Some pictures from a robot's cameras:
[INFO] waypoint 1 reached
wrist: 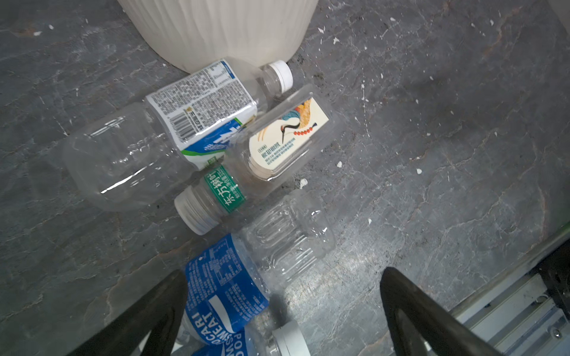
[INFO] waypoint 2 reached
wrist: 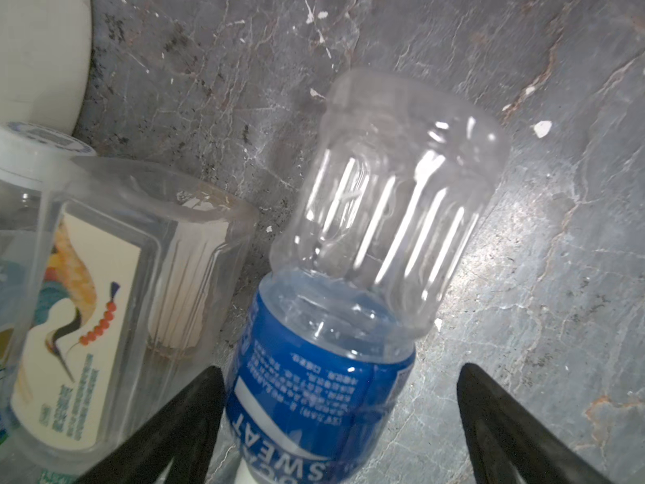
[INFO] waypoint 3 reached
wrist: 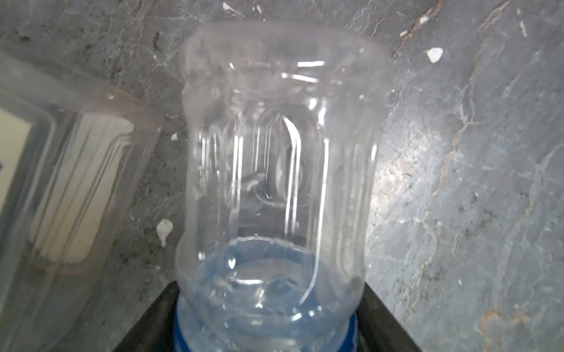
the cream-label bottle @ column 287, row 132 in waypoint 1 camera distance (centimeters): 17.5
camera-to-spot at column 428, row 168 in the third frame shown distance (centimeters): 13.7
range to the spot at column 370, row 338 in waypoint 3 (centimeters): 7.1
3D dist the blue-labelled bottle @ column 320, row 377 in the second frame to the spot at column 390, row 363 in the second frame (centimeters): 2.3
